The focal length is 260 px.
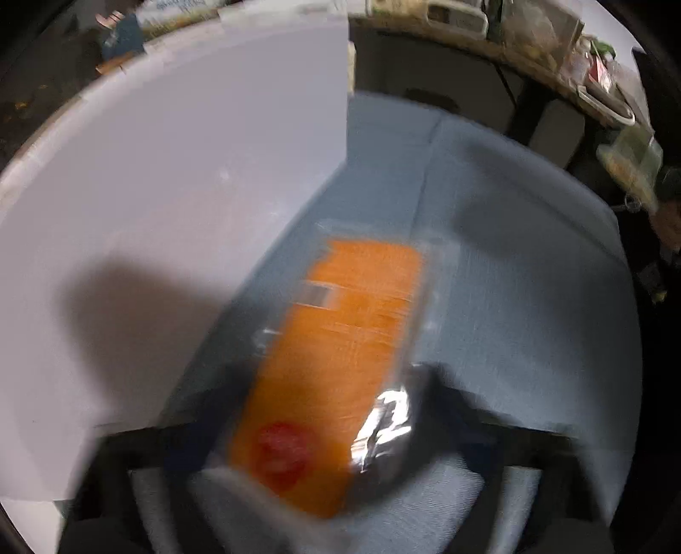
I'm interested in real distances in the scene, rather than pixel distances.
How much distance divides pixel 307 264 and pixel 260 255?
0.028 m

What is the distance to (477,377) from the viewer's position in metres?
0.124

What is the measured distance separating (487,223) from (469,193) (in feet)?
0.110

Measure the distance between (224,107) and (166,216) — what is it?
0.038 m

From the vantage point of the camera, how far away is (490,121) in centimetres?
83.6

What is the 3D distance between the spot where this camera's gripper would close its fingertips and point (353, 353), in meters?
0.020

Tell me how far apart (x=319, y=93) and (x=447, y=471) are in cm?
20.0

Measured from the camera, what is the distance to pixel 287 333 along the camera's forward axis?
4.73 inches

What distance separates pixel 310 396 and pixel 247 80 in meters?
0.123

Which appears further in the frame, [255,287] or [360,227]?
[360,227]

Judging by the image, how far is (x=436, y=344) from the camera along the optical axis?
132mm

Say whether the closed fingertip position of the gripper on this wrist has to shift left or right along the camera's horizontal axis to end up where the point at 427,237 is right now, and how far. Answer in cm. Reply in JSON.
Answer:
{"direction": "right", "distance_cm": 6.1}

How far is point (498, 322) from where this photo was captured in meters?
0.138

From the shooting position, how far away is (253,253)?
12.9 centimetres

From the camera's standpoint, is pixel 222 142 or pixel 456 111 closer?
pixel 222 142

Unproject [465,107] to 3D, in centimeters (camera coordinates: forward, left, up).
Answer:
(84.6, -58.2, 84.4)

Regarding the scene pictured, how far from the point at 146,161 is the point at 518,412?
0.195m

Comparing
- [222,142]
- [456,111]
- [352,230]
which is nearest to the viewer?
[222,142]

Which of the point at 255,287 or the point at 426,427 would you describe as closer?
the point at 426,427

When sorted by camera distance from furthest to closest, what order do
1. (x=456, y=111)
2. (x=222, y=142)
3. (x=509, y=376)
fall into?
(x=456, y=111) → (x=509, y=376) → (x=222, y=142)

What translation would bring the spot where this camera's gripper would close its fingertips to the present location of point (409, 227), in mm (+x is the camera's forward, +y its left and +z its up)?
(36, -50, 80)

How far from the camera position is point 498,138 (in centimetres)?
24.8

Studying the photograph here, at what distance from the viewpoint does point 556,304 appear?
14.4 cm

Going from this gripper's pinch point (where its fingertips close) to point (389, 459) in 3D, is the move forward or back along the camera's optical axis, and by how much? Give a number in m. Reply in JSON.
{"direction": "back", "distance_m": 0.025}

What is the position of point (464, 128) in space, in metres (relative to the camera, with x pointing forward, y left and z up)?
(0.248, -0.160, 0.207)

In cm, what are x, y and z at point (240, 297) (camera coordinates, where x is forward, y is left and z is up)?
(14.0, 5.4, -0.1)

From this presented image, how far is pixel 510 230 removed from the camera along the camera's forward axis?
0.172m
